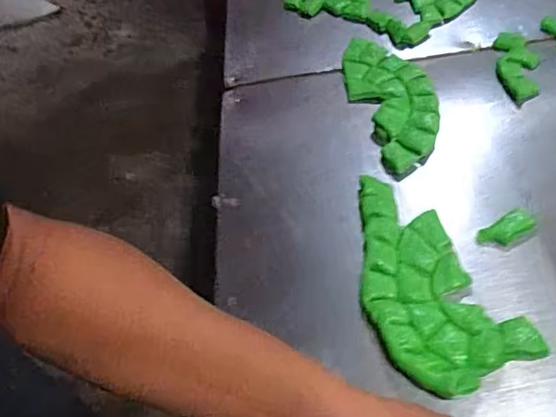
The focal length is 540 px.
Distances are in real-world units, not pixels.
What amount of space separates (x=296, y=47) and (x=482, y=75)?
0.320 meters

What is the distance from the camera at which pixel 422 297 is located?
576 mm

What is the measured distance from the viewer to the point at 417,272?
59.6cm

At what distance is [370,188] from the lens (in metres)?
0.663

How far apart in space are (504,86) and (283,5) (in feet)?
1.512

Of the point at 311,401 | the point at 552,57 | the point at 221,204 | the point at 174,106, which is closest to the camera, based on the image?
the point at 311,401

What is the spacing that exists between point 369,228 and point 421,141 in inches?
6.17

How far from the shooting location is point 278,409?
362 mm

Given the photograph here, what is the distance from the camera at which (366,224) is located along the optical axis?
63.5cm

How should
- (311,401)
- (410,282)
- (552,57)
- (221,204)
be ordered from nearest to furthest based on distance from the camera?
(311,401) → (410,282) → (221,204) → (552,57)

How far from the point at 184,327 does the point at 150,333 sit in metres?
0.020

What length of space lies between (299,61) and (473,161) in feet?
1.162

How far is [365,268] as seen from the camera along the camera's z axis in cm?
60.8

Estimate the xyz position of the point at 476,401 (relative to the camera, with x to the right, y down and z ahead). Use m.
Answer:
(0.191, 0.185, 0.524)

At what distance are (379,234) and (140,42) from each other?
2.317m

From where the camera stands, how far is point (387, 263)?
1.996 feet

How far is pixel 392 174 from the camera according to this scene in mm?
696

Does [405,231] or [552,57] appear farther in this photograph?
[552,57]

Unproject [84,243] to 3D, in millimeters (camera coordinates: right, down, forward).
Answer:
(-124, 20, 400)

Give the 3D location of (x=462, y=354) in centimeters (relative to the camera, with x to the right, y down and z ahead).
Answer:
(18.2, 14.3, 53.2)

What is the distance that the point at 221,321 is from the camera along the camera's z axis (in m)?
0.383

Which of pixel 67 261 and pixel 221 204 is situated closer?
pixel 67 261

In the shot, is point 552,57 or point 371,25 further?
point 371,25
